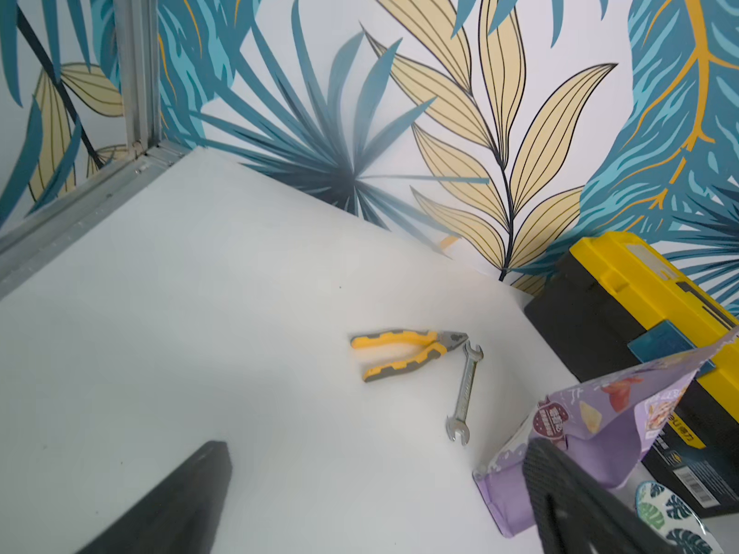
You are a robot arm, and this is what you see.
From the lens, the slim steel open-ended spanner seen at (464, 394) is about 380 mm away.
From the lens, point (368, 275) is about 454 mm away.
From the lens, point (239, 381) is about 285 mm away.
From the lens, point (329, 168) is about 508 mm away.
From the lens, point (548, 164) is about 489 mm away.
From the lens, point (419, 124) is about 461 mm away.
